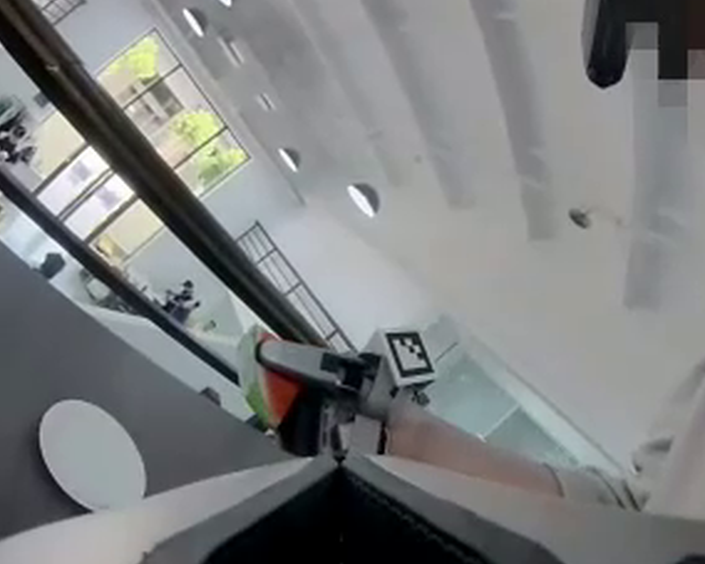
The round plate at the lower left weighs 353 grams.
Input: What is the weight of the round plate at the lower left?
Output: The plate weighs 353 grams.
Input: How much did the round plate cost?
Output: Can't tell from the photo.
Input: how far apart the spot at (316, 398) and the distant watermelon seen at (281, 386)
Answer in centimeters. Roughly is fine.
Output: 4cm
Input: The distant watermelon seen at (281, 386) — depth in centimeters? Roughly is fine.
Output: 34cm
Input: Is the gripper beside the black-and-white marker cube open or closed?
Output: It looks closed around a red and green object.
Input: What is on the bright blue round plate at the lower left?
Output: The round plate is white, not blue, and nothing can be seen on it.
